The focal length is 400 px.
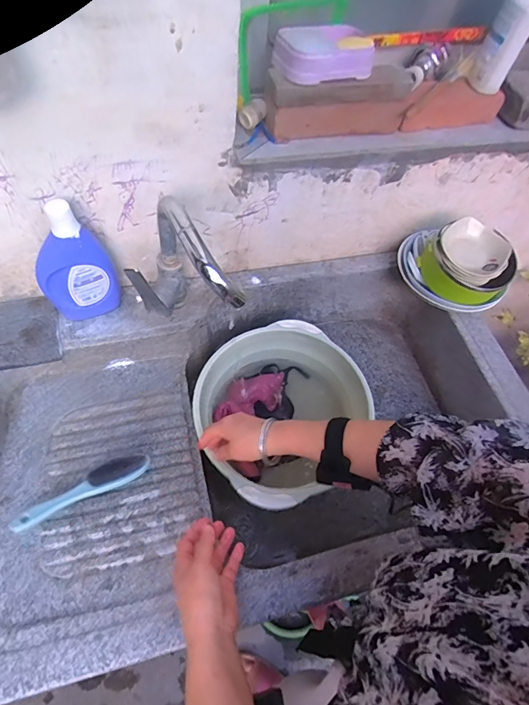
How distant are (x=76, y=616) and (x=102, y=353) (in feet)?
1.215

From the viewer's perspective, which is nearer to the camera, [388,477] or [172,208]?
[388,477]

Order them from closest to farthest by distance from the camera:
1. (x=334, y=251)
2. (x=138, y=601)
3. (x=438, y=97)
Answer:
(x=138, y=601) → (x=438, y=97) → (x=334, y=251)

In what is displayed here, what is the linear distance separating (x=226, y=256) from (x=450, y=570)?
57.3 cm

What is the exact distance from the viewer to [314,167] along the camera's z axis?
1.970 feet

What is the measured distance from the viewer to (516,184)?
2.406 ft

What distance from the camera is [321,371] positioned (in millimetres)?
776

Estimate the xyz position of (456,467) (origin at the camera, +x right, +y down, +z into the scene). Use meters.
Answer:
(0.171, 0.103, 0.352)

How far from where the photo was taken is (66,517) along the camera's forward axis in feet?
1.749

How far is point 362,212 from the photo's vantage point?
0.705 m

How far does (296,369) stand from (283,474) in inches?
8.46

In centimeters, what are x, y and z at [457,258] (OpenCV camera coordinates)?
(31.9, -15.5, 65.7)

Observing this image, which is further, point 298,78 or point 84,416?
point 84,416

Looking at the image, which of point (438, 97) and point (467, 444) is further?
point (438, 97)

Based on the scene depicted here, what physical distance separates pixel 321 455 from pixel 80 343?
427 mm

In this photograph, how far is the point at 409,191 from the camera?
68.9 cm

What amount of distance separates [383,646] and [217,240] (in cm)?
58.7

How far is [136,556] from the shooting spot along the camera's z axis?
504mm

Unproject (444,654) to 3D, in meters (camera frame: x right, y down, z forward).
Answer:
(0.115, 0.193, 0.250)

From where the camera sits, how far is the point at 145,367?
709 mm

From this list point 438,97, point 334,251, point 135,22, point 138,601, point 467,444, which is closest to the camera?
point 467,444

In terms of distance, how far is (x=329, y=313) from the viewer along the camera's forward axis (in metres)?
0.878

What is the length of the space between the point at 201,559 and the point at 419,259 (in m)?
0.606
